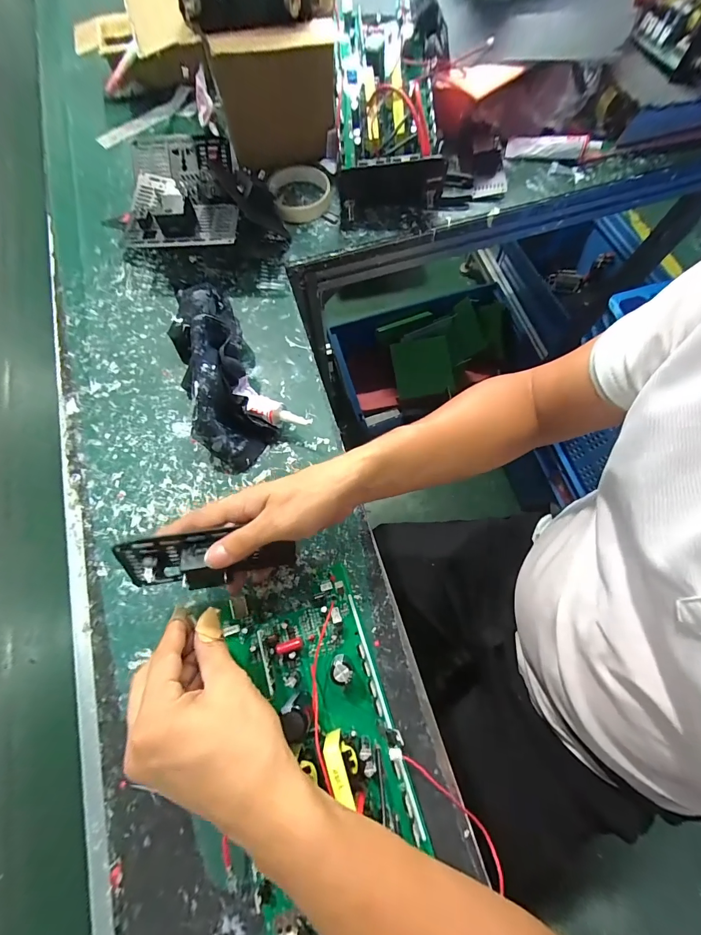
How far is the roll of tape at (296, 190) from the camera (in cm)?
47.7
